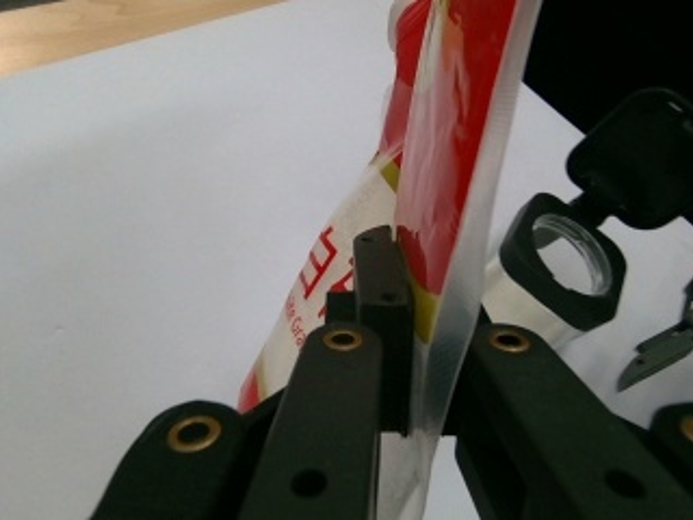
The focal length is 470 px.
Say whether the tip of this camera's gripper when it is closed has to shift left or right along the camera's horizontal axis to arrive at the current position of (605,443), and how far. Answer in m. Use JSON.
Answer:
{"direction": "right", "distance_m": 0.020}

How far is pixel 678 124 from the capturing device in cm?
25.0

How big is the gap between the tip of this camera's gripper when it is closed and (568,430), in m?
0.060

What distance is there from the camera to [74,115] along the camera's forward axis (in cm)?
29.8

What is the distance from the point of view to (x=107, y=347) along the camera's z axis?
0.235 metres

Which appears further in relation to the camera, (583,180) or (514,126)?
(514,126)

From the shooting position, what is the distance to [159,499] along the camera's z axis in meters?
0.050

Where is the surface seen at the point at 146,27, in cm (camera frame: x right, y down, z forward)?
(-15.6, -18.1, 36.5)

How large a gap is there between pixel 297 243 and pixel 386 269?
0.721ft

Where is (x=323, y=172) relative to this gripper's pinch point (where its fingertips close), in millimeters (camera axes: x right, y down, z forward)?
(-27, -67, 239)

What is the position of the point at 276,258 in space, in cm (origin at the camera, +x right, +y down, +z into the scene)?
(-4.5, -0.1, 29.8)

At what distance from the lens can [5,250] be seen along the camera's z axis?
0.792ft

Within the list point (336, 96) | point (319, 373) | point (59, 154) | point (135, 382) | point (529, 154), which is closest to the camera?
point (319, 373)

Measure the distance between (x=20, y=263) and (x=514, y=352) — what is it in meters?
0.257

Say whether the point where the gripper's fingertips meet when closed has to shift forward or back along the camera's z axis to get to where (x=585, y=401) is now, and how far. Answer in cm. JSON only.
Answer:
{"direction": "back", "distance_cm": 5.0}

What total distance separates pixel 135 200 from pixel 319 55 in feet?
0.743

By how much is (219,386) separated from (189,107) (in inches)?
7.97

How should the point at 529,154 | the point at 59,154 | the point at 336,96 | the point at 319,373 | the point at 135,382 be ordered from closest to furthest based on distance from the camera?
the point at 319,373, the point at 135,382, the point at 59,154, the point at 336,96, the point at 529,154

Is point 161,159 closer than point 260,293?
No

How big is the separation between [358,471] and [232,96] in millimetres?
350

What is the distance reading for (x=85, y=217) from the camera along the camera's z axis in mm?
266

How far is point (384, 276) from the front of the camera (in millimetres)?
92

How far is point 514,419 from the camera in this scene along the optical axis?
0.060 metres

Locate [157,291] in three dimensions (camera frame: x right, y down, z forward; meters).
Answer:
(-0.105, 0.017, 0.260)

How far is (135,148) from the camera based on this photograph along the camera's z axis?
0.302m

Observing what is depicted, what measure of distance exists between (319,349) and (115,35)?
37.2 cm
